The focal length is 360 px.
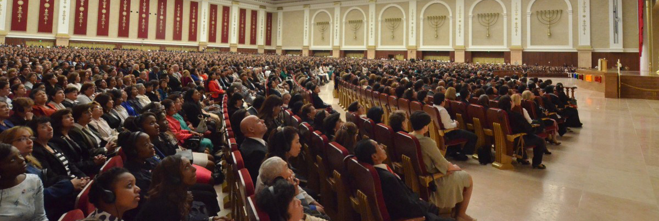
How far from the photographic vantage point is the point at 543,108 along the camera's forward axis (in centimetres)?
568

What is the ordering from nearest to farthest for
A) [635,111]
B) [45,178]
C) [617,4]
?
[45,178]
[635,111]
[617,4]

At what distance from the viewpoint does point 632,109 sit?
8062mm

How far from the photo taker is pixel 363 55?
99.7 ft

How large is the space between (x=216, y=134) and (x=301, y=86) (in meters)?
3.28

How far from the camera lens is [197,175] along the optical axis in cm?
267

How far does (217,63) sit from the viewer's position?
1357 centimetres

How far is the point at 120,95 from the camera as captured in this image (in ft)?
13.3

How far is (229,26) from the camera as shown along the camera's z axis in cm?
3136

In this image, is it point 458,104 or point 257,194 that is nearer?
point 257,194

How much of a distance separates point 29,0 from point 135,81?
917 inches

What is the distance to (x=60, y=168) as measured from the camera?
2299mm

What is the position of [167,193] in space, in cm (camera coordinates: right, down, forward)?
(-78, 40, 174)

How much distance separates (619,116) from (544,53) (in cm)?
1847

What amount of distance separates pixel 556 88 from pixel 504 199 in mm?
4290

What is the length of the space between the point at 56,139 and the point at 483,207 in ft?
10.8

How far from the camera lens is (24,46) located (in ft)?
56.1

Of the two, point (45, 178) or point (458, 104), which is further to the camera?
point (458, 104)

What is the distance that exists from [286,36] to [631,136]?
103 ft

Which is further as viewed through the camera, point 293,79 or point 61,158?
point 293,79

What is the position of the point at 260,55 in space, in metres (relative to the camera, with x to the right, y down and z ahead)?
(-4.90, -3.93, 25.78)

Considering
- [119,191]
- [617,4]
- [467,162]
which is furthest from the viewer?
[617,4]

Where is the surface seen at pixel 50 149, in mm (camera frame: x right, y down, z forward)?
(-1818, 256, 2363)
